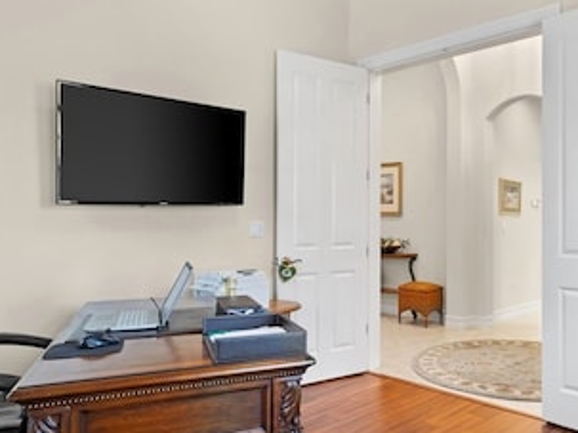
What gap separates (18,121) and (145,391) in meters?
2.03

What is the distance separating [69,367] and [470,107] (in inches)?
207

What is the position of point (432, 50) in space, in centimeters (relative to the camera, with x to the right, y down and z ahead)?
(107, -123, 367)

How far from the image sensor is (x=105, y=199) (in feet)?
10.4

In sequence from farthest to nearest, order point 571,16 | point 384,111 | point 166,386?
point 384,111 → point 571,16 → point 166,386

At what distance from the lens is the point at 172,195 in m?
3.38

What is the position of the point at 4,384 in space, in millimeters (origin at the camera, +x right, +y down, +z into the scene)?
(-831, 514, 1771)

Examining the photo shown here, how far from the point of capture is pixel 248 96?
3.78 meters

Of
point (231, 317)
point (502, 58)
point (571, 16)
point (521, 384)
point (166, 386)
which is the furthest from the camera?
point (502, 58)

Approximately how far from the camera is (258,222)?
384 centimetres

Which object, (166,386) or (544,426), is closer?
(166,386)

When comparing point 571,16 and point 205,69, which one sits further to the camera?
point 205,69

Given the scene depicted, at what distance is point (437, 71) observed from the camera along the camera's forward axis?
5.93 m

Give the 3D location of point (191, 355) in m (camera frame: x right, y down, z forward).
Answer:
(-0.27, 0.42, 1.63)

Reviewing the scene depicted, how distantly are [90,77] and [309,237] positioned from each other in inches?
67.5

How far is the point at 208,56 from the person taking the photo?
11.9 ft

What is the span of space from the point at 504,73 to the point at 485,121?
0.57m

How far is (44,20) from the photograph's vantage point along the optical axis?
3.07m

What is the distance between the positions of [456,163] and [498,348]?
2221mm

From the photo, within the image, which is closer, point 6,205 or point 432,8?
point 6,205

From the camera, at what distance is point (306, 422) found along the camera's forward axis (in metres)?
3.15

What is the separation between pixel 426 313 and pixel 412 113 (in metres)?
2.56

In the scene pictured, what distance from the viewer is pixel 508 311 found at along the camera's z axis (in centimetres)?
604
